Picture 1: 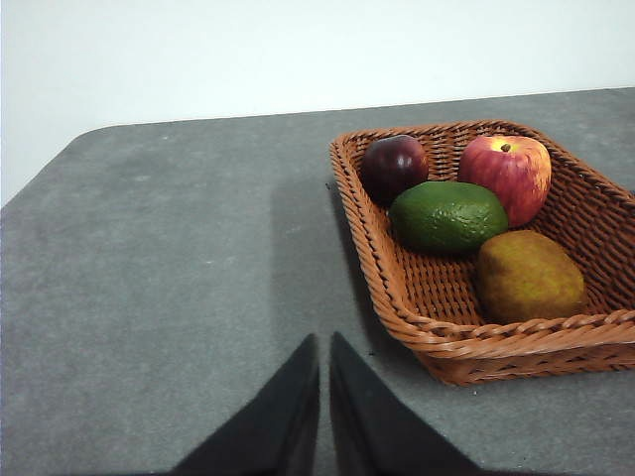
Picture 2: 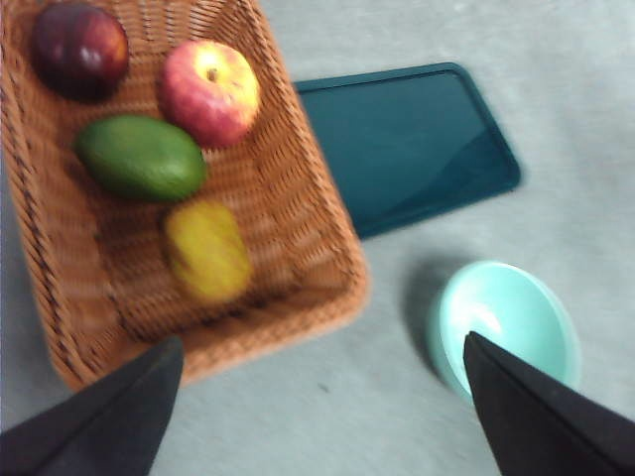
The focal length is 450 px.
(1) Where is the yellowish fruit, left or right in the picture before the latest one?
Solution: right
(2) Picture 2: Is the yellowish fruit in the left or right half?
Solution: left
